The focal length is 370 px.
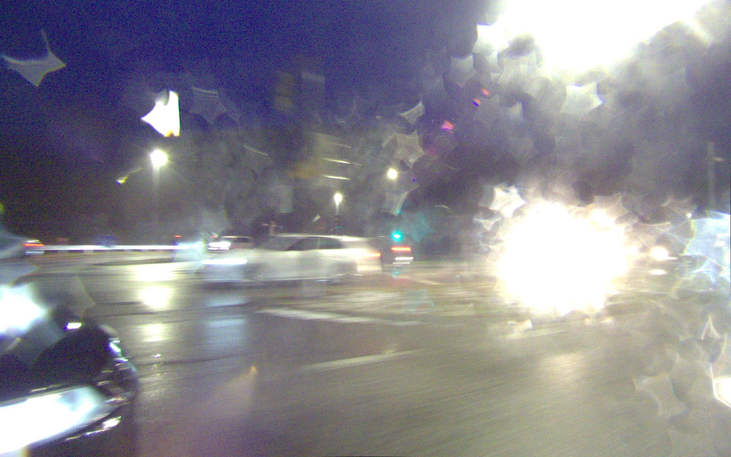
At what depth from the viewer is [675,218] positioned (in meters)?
48.5

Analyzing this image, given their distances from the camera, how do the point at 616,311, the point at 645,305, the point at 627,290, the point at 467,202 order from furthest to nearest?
the point at 467,202, the point at 627,290, the point at 645,305, the point at 616,311

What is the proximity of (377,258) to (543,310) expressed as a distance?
5.34m

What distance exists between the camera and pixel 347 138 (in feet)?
25.1

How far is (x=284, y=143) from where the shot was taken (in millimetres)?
8120

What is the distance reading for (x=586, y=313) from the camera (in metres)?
7.34

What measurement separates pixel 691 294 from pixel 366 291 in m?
8.15

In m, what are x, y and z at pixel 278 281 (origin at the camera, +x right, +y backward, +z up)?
(-2.42, -10.07, -1.30)

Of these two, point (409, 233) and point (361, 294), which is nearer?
point (361, 294)

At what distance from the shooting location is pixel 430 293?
8.39 metres

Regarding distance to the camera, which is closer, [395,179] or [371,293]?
[371,293]

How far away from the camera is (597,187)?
1032cm

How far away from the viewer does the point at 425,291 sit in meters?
8.58

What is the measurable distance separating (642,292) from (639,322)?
2.82 meters

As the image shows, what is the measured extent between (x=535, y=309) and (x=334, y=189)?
14.9 feet

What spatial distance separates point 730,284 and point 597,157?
5.76 m

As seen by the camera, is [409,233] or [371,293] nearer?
[371,293]

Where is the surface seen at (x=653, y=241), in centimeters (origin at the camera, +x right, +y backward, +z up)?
(1587, -2083, -55)

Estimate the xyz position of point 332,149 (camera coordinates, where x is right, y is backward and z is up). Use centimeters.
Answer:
(-71, -754, 157)

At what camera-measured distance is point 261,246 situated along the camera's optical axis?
33.2ft

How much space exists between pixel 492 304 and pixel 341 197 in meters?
3.64

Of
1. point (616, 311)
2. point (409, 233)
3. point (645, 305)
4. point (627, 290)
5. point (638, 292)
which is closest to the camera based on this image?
point (616, 311)

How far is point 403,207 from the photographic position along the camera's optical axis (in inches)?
1640
